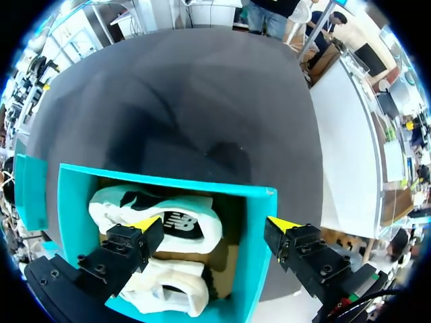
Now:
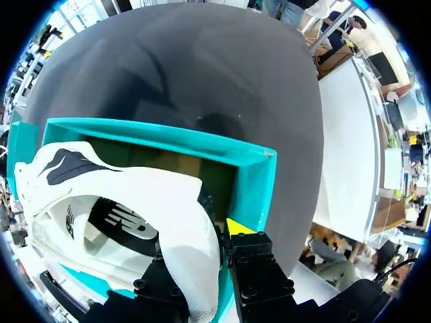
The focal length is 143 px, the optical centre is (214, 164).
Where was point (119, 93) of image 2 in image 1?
[127, 130]
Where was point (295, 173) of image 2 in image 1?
[298, 189]
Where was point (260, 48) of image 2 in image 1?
[254, 71]
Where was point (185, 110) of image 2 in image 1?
[193, 144]
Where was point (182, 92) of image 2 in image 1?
[188, 127]
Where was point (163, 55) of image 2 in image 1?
[164, 89]
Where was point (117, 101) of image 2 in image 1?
[126, 137]
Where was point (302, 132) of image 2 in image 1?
[301, 150]
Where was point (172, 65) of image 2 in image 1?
[174, 100]
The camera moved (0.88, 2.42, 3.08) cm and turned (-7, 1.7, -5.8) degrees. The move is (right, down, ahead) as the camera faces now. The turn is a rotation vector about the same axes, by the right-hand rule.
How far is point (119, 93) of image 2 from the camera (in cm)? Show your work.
In image 1: (127, 130)
Lens distortion: too large to triangulate
Estimated depth ≈ 25.3 cm
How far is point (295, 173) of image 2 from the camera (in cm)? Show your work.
In image 1: (298, 189)
Lens distortion: too large to triangulate
Estimated depth ≈ 28.7 cm
